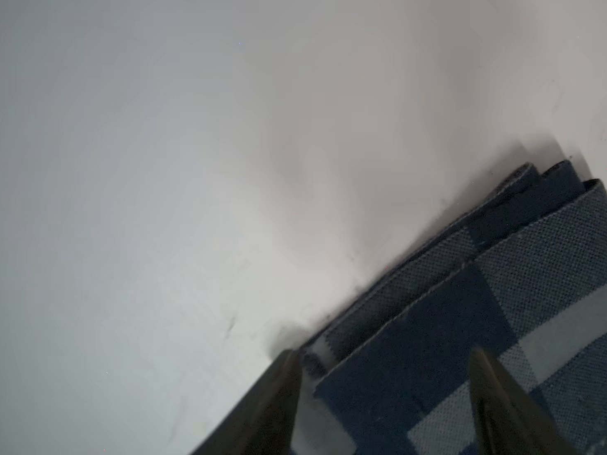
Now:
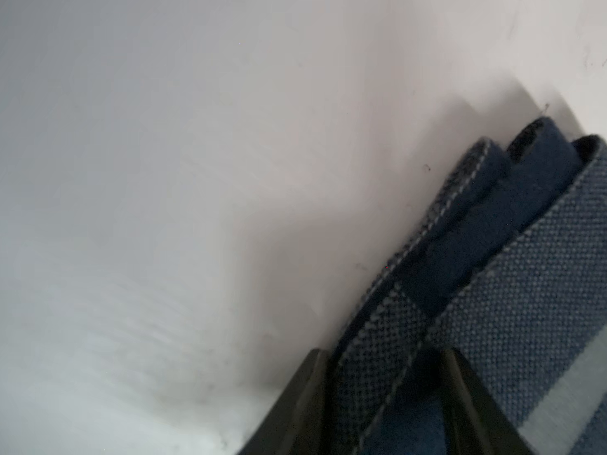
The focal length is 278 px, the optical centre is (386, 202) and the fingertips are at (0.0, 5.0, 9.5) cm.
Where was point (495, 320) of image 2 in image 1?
[517, 266]
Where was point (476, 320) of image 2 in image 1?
[506, 262]
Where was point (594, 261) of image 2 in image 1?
[583, 248]
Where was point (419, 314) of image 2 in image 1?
[473, 247]
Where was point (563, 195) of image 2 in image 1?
[569, 202]
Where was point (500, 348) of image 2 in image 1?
[517, 284]
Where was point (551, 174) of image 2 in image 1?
[564, 189]
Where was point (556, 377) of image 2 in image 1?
[548, 316]
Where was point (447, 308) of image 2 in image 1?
[490, 248]
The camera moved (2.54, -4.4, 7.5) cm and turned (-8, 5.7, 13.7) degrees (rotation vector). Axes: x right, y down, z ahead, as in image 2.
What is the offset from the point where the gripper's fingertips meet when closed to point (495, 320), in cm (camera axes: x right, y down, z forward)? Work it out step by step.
In image 1: (517, 266)
Lens distortion: small
With the camera's turn undone = (517, 266) rotated by (8, -5.7, -13.7) degrees = (489, 197)
Shift in y = 197 - 320 = -123 px
Pixels from centre = 197 - 202 = -5 px
Depth = (focal length * move down - pixels from centre * move ahead) / shift = (278 * (-4.4) - (-5) * 7.5) / (-123) = (-1223.2 - (-37.5)) / (-123) = -1185.7 / (-123) = 9.6 cm
Right of the camera ≈ 3.8 cm
Down from the camera ≈ 3.8 cm
From the fingertips = (right, down, depth) - fingertips = (3.8, 3.8, 9.6) - (0.0, 5.0, 9.5) = (3.8, -1.2, 0.1) cm
Between the fingers? maybe
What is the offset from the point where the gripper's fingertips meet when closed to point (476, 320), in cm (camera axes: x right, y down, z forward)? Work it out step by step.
In image 1: (506, 262)
Lens distortion: small
With the camera's turn undone = (506, 262) rotated by (8, -5.7, -13.7) degrees = (479, 196)
Shift in y = 196 - 320 = -124 px
Pixels from centre = 196 - 202 = -6 px
Depth = (focal length * move down - pixels from centre * move ahead) / shift = (278 * (-4.4) - (-6) * 7.5) / (-124) = (-1223.2 - (-45)) / (-124) = -1178.2 / (-124) = 9.5 cm
Right of the camera ≈ 3.1 cm
Down from the camera ≈ 3.8 cm
From the fingertips = (right, down, depth) - fingertips = (3.1, 3.8, 9.5) - (0.0, 5.0, 9.5) = (3.1, -1.2, 0.0) cm
Between the fingers? maybe
